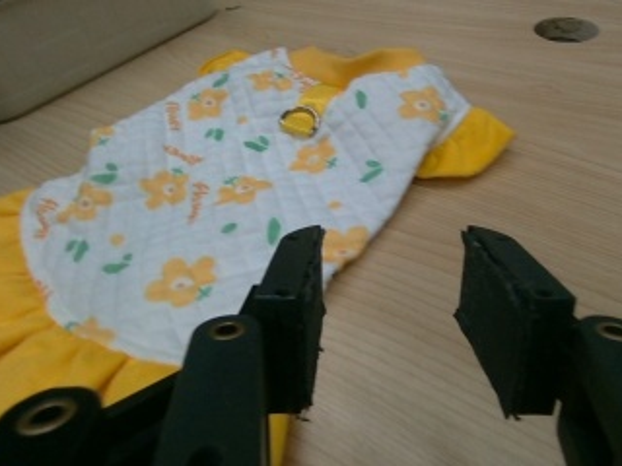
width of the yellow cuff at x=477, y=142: 26 mm
